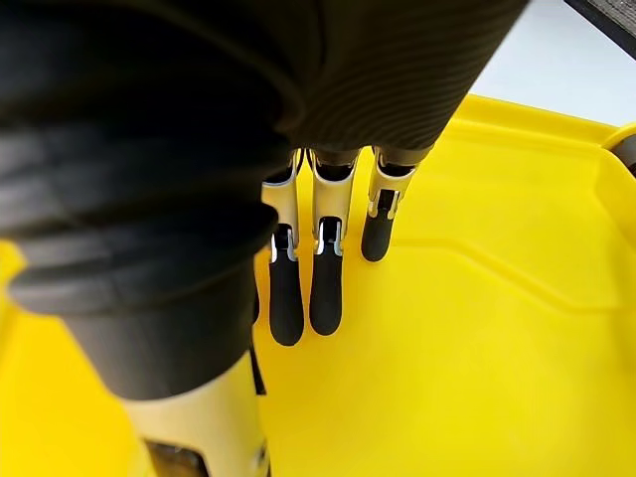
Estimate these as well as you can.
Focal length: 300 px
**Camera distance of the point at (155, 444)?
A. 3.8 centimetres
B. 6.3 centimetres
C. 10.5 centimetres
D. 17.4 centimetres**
B.

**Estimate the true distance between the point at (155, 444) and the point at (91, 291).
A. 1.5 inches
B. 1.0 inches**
A.

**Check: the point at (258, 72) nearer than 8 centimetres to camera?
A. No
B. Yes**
B.

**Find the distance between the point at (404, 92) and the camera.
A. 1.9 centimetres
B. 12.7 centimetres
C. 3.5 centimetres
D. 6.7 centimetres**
D.

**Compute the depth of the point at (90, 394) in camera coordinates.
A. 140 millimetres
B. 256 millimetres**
A.

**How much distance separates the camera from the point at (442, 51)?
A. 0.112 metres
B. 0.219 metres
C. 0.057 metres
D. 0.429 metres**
C.

